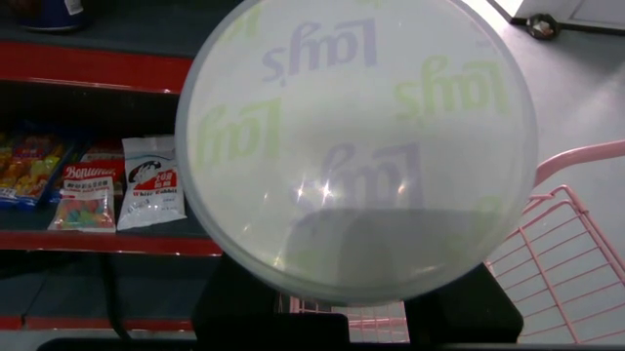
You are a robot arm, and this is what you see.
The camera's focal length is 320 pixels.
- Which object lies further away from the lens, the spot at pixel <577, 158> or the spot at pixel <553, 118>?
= spot at pixel <553, 118>
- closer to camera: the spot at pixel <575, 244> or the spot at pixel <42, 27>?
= spot at pixel <42, 27>
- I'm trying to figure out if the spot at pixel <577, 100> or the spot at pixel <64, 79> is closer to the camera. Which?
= spot at pixel <64, 79>
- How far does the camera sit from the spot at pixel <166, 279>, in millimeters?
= 996
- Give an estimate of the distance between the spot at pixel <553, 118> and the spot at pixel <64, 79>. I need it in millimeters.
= 2818
